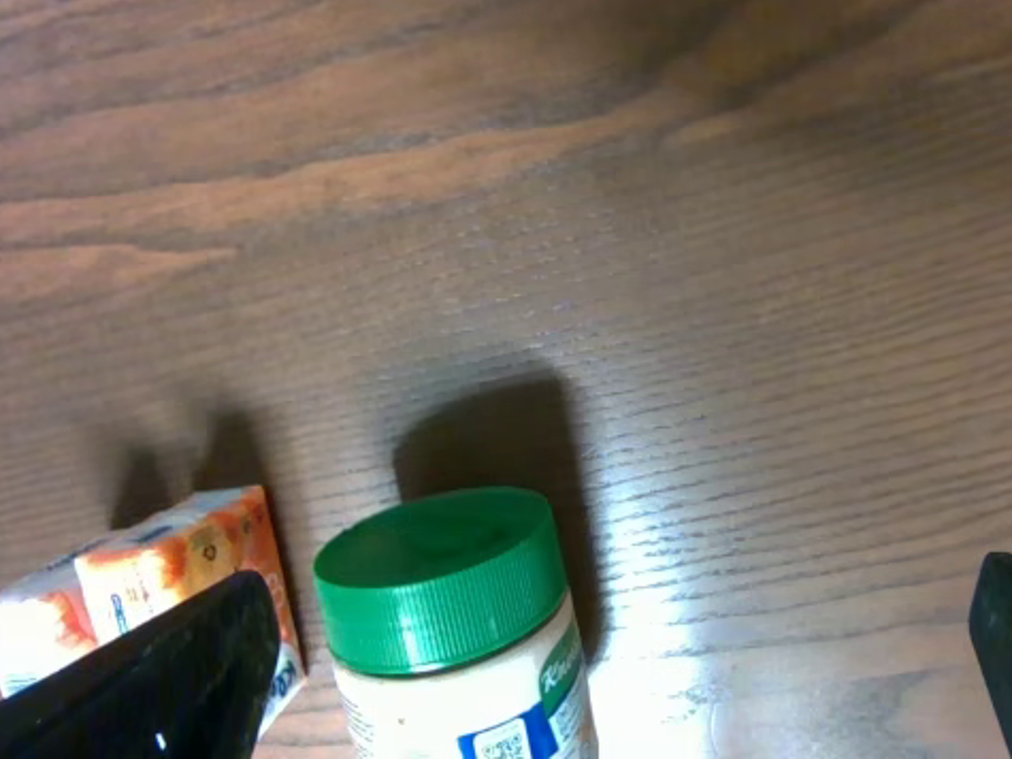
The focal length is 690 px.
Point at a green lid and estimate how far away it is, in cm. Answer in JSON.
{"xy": [442, 580], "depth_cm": 16.1}
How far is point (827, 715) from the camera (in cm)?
22.9
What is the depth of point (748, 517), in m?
0.218
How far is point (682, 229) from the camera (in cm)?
20.4
